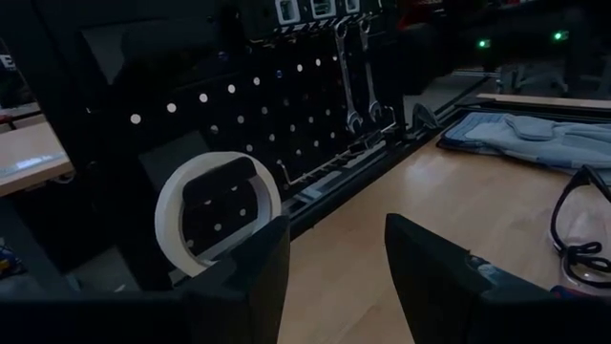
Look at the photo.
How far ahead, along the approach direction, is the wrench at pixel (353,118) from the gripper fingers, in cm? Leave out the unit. 34.1
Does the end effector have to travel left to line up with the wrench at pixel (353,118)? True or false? False.
